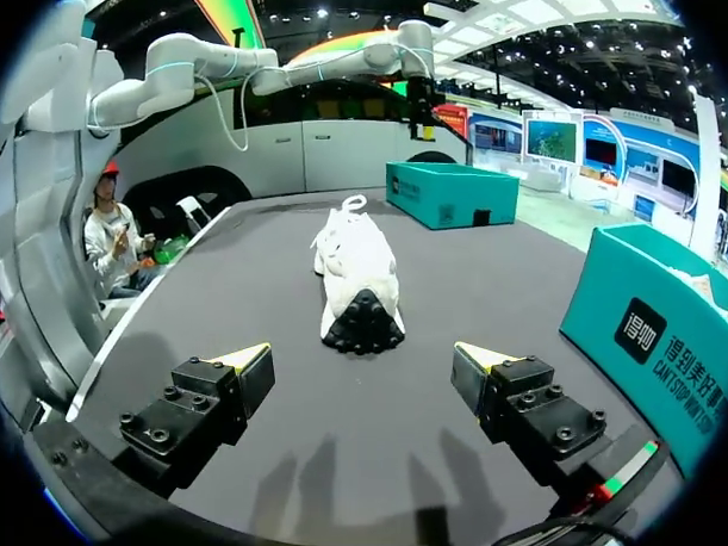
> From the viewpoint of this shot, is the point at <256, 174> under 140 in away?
yes
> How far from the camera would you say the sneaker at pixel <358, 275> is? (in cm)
22 cm
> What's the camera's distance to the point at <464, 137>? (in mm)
2691 mm
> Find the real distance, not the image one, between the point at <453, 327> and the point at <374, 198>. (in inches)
29 in
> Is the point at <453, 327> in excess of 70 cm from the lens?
no
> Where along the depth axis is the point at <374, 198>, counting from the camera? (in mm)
934 mm
